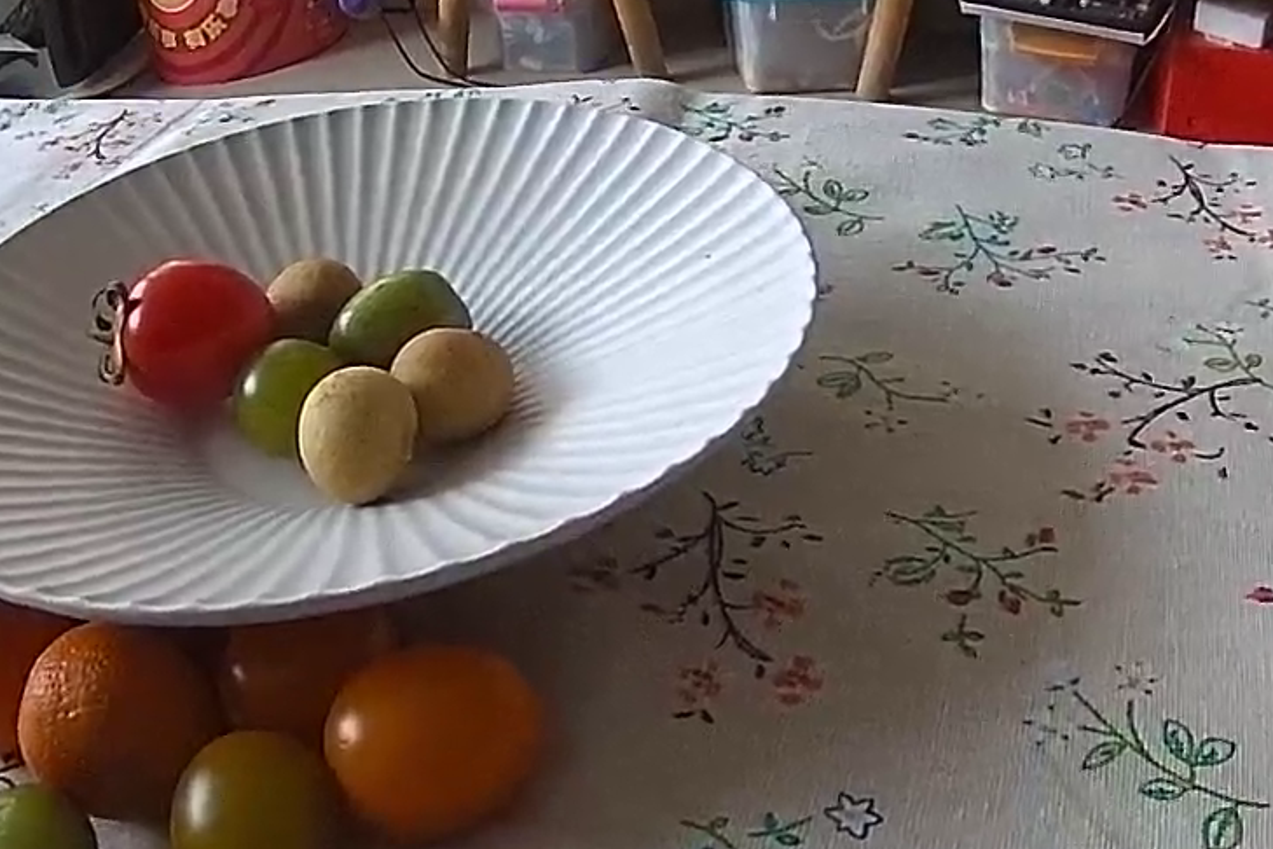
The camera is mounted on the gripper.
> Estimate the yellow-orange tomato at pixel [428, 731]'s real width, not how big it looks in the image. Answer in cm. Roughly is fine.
About 3 centimeters.
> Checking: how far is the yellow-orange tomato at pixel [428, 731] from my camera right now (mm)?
Roughly 202 millimeters from the viewpoint.
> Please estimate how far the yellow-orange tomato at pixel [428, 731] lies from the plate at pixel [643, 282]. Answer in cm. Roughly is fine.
Roughly 14 centimeters in a straight line.
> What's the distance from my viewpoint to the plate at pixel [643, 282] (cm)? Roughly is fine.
Estimated at 29 centimeters.
